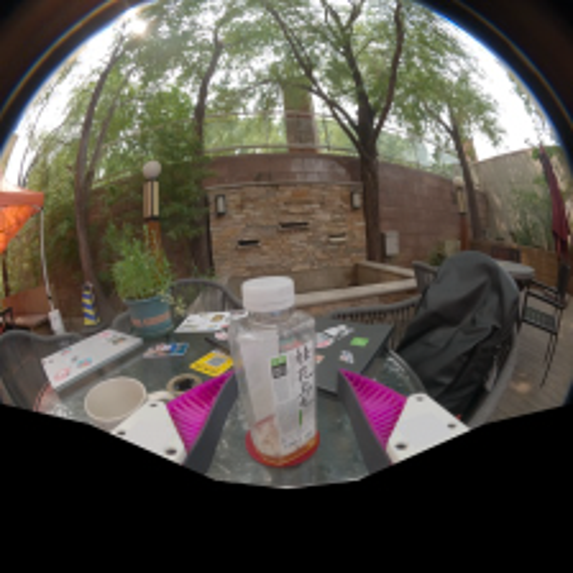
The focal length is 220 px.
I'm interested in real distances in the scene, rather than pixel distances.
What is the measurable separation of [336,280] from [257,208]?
1731mm

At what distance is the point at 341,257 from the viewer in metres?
3.62

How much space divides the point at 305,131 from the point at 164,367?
4.12 meters

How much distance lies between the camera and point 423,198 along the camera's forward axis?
373.1cm

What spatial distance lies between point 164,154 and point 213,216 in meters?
1.25

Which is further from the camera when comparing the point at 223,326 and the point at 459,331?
the point at 223,326

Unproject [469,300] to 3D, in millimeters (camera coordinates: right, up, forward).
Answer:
(416, -35, 382)

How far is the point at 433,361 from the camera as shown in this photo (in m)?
0.39

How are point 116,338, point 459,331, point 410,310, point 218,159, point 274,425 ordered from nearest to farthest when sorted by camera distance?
point 274,425
point 459,331
point 116,338
point 410,310
point 218,159

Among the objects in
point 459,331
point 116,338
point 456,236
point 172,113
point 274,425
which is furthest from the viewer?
point 456,236

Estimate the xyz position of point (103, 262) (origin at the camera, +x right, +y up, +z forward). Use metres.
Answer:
(-2.870, 0.359, 2.556)

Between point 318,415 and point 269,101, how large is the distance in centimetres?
447.5

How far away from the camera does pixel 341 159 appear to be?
11.269ft

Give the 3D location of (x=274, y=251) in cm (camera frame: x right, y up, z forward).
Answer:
(-20.1, 51.6, 344.1)

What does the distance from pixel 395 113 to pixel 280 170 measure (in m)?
2.96

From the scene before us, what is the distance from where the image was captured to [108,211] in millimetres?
2357

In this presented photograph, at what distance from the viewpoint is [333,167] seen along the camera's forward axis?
3.44m

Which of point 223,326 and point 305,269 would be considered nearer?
point 223,326

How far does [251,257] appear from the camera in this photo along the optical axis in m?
3.40

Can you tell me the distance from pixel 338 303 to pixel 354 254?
1983mm

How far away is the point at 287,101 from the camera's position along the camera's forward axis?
305.7 centimetres

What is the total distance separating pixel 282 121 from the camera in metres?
3.16
